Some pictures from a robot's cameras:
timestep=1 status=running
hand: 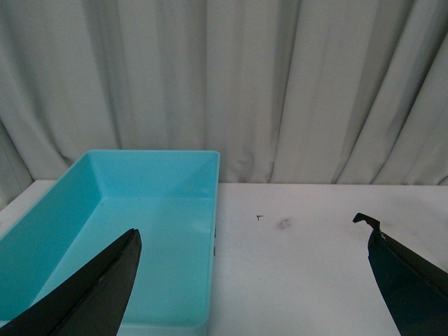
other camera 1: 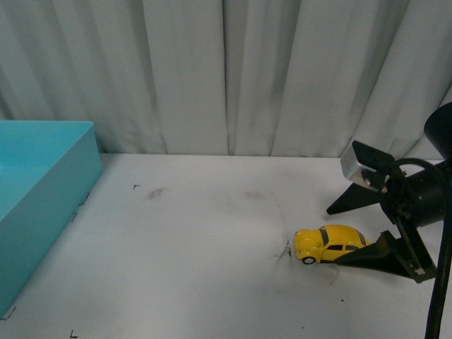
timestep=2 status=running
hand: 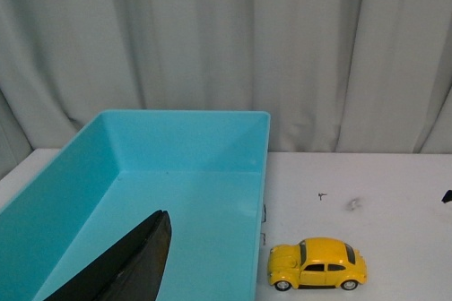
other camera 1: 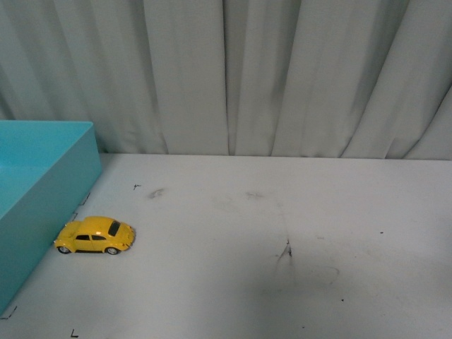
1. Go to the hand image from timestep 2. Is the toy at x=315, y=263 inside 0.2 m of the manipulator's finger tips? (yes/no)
no
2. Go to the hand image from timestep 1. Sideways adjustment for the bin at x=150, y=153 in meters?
0.138 to the left
